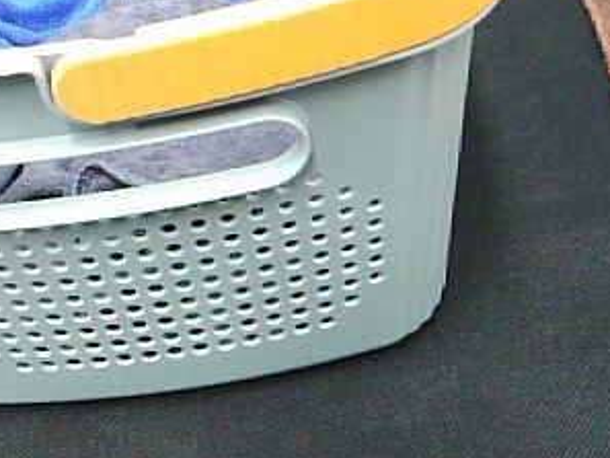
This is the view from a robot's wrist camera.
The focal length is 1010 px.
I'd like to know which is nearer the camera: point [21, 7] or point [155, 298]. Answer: Point [155, 298]
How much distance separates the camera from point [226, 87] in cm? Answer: ~29.2 cm
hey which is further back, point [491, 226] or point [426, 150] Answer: Point [491, 226]
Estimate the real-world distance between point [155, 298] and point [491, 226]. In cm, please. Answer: ~18.2 cm
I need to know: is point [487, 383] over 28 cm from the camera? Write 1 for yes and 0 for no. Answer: 1
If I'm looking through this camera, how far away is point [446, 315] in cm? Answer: ~44.9 cm
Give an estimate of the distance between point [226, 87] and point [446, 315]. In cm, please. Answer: ~19.5 cm
